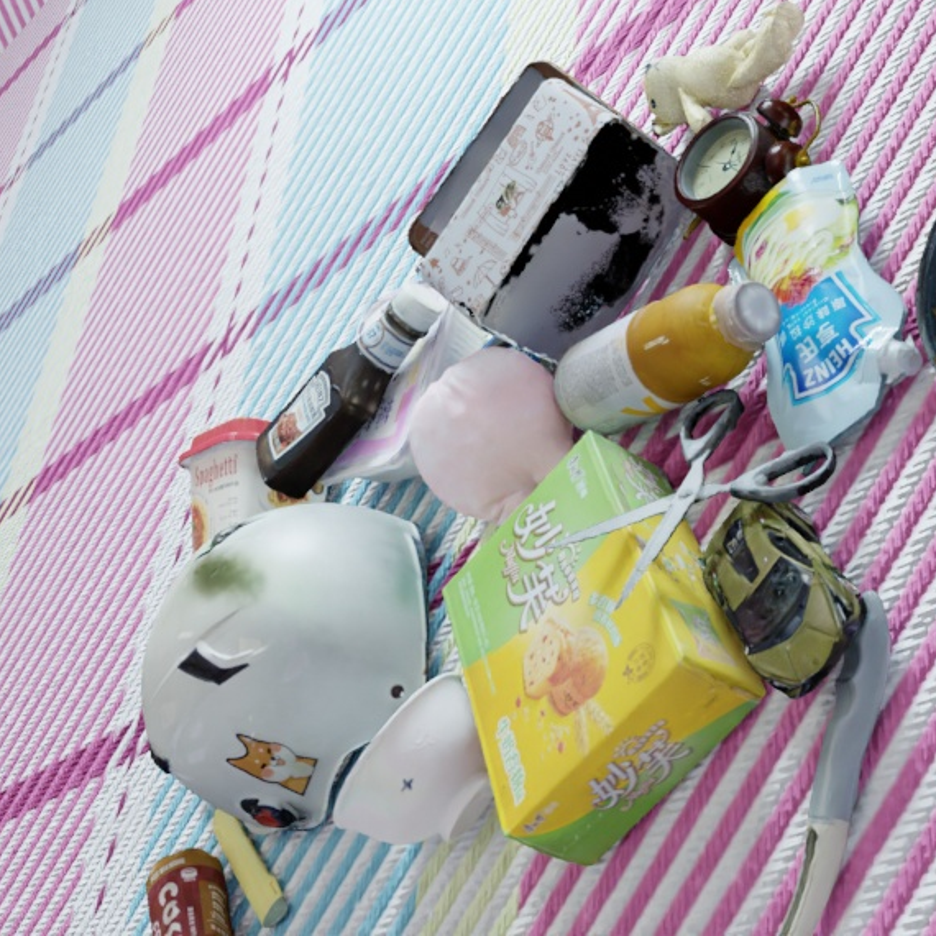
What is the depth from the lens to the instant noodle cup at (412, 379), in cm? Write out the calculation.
Edges: (457, 306), (336, 484)
Real size parallel to the image plane ≈ 17.4 cm
Size in pixels = √((457 − 336)² + (484 − 306)²) = 215 px
Focal length ≈ 1510 px
Distance from the camera = focal length × real size ÷ size in pixels = 1510 × 17.4 ÷ 215 = 122.2 cm
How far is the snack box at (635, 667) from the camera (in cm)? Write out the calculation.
Edges: (600, 436), (578, 863)
Real size parallel to the image plane ≈ 25.7 cm
Size in pixels = √((600 − 578)² + (863 − 436)²) = 428 px
Distance from the camera = focal length × real size ÷ size in pixels = 1510 × 25.7 ÷ 428 = 90.7 cm
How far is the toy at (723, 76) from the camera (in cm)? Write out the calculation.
Edges: (645, 96), (804, 21)
Real size parallel to the image plane ≈ 12.7 cm
Size in pixels = √((804 − 645)² + (96 − 21)²) = 176 px
Distance from the camera = focal length × real size ÷ size in pixels = 1510 × 12.7 ÷ 176 = 109.0 cm
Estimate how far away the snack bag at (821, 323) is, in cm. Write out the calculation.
Edges: (783, 178), (856, 430)
Real size parallel to the image plane ≈ 15.9 cm
Size in pixels = √((856 − 783)² + (430 − 178)²) = 262 px
Distance from the camera = focal length × real size ÷ size in pixels = 1510 × 15.9 ÷ 262 = 91.6 cm
